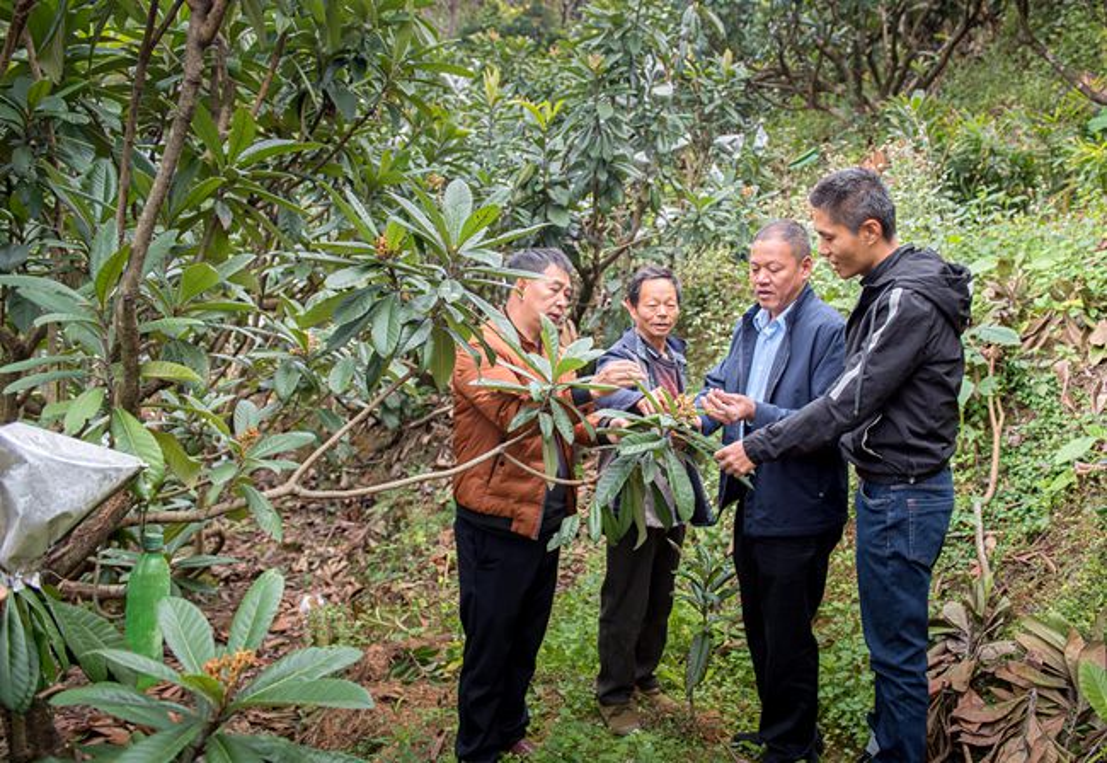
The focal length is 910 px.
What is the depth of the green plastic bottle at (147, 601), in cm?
192.7
